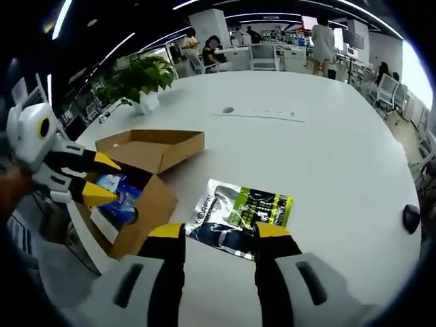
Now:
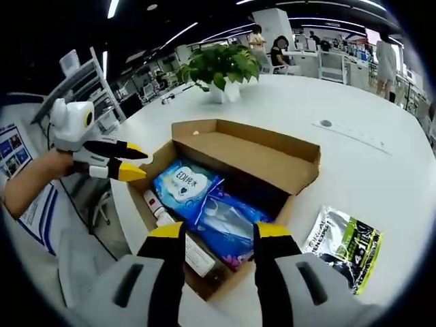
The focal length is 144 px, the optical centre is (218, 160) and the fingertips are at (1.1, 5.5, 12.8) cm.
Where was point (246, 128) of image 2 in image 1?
[151, 132]
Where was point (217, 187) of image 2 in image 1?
[122, 182]
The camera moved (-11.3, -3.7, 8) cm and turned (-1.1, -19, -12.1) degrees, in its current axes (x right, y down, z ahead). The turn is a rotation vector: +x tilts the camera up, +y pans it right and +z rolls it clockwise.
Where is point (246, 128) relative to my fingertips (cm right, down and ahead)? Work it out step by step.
In image 1: (151, 132)
Lens distortion: too large to triangulate
Depth ~ 35.0 cm
Right of the camera ~ 6.9 cm
Down from the camera ~ -8.2 cm
From the fingertips = (right, down, depth) - fingertips = (6.9, -8.2, 35.0) - (1.1, 5.5, 12.8) = (5.8, -13.7, 22.2) cm
Between the fingers? no
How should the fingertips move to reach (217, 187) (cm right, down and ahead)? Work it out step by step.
In image 1: (122, 182)
Lens distortion: too large to triangulate
Depth ~ 23.1 cm
Right of the camera = (x - centre x) * depth / focal length = (217 - 218) * 23.1 / 144 = -0.2 cm
Down from the camera = (y - centre y) * depth / focal length = (187 - 160) * 23.1 / 144 = 4.3 cm
From the fingertips = (right, down, depth) - fingertips = (-0.2, 4.3, 23.1) - (1.1, 5.5, 12.8) = (-1.3, -1.2, 10.3) cm
Between the fingers? no
